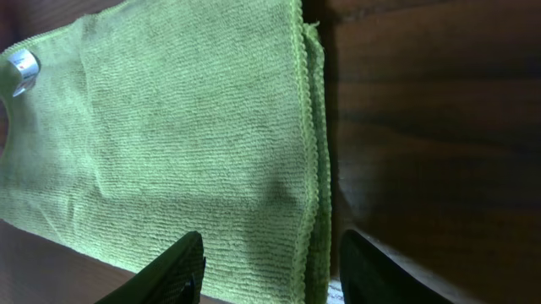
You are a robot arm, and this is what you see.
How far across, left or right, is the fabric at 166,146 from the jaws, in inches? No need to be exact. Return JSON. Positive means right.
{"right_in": -2}

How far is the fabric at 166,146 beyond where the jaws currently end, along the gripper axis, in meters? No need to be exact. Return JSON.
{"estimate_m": 0.06}

